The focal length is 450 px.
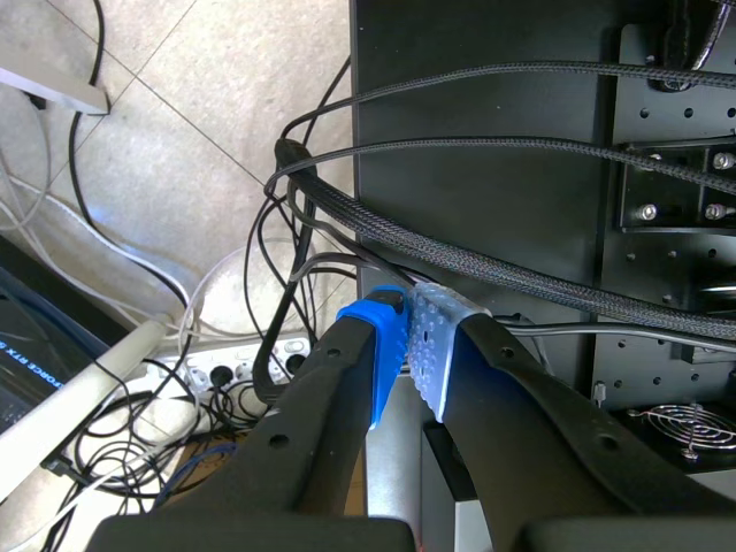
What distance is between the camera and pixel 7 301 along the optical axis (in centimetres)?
64.6

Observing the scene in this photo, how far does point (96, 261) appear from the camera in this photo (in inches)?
29.35

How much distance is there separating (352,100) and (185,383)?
65.7 cm

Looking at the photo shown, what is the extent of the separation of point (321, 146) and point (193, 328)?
1.254 feet

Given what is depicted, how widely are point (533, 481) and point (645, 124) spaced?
0.29 meters

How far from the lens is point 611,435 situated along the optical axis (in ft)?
0.21

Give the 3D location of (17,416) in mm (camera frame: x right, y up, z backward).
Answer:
(-448, -167, -567)

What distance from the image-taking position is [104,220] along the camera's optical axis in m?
0.73

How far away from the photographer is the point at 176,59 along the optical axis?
0.69m

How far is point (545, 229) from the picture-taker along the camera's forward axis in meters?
0.30

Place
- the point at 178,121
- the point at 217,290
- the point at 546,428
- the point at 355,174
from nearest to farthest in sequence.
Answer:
the point at 546,428 < the point at 355,174 < the point at 178,121 < the point at 217,290

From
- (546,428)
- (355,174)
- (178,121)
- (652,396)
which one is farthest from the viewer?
(178,121)

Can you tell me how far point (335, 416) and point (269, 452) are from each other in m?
0.01

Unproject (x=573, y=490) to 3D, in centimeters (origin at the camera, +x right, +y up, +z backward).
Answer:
(2.8, -2.8, -6.2)

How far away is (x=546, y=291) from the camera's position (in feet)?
0.88

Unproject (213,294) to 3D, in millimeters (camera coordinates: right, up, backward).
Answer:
(-273, -17, -781)

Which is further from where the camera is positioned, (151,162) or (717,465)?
(151,162)

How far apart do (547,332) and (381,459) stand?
150 mm

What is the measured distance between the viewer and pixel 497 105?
27.7cm

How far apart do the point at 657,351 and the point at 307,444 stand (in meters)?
0.33

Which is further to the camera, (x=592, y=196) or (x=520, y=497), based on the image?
(x=592, y=196)

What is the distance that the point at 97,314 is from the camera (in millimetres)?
724
